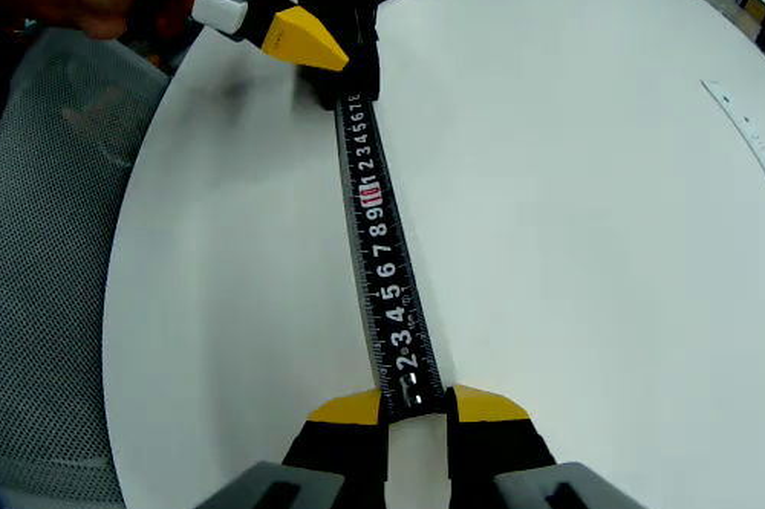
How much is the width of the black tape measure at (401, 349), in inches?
0.9 in
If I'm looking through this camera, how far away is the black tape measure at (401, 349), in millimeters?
116 mm
